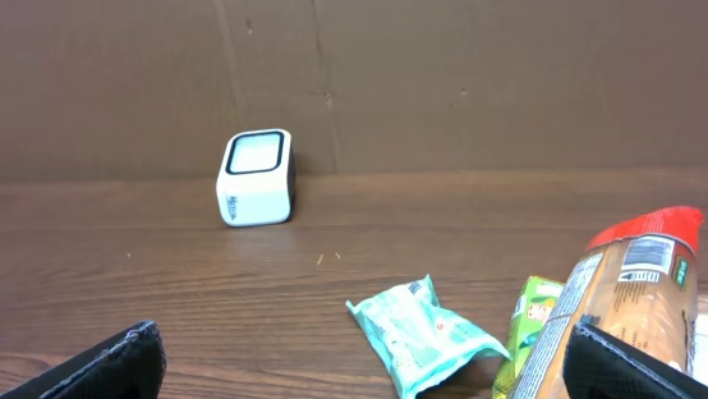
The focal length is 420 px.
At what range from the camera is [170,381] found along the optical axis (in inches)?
12.66

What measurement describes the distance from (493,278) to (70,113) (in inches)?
28.28

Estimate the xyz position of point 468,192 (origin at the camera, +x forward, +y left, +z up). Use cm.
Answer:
(54.5, -15.2, 0.9)

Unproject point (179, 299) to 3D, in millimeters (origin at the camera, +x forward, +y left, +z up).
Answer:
(411, 171, -99)

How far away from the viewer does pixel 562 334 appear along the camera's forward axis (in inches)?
9.16

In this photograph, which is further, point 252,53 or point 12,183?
point 12,183

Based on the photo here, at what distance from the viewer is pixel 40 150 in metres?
0.746

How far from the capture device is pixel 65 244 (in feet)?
1.774

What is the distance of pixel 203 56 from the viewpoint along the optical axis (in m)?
0.611

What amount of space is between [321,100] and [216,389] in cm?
41.3

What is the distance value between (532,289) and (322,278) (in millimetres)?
196

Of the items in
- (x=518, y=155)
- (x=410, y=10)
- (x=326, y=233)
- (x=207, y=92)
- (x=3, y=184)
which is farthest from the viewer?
(x=3, y=184)

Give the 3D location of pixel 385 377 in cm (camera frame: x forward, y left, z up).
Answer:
(30.2, -2.3, -12.9)

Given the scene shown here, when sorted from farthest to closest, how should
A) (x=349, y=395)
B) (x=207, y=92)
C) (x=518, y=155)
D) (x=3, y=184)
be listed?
(x=3, y=184) > (x=207, y=92) > (x=518, y=155) > (x=349, y=395)

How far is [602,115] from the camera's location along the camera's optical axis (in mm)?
536

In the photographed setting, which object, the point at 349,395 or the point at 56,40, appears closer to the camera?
the point at 349,395

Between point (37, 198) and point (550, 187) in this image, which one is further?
point (37, 198)

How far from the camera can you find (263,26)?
57.4cm

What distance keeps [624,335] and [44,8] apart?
82.4 centimetres

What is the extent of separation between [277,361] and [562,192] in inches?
15.72

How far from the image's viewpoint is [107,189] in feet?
2.284

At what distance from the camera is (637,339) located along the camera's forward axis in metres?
0.213

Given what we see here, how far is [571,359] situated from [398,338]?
0.719 feet
